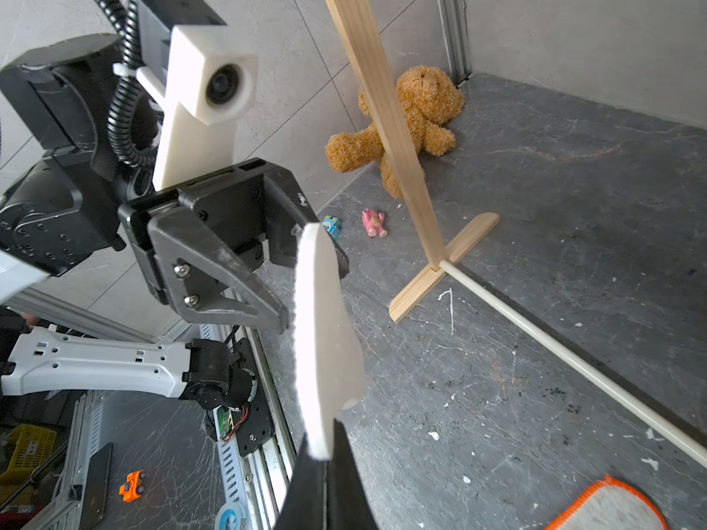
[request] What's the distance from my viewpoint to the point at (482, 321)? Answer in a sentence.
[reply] From the viewpoint of this photo, the point at (482, 321) is 434 mm away.
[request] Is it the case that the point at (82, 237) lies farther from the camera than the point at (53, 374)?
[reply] No.
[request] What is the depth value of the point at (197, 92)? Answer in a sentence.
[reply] The range from the camera to the point at (197, 92) is 121 mm.
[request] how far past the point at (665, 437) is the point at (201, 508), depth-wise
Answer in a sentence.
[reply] In this image, the point at (201, 508) is behind the point at (665, 437) by roughly 161 mm.
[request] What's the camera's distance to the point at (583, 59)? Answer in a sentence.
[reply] The z-distance from the camera to the point at (583, 59) is 521 mm.
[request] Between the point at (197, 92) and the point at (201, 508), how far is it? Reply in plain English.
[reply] Straight-line distance, the point at (201, 508) to the point at (197, 92): 589 mm.
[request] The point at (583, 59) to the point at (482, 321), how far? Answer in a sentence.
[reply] From the point at (583, 59) to the point at (482, 321) it is 441 mm.
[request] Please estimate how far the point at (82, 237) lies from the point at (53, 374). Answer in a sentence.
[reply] The point at (53, 374) lies at a distance from the point at (82, 237) of about 252 mm.
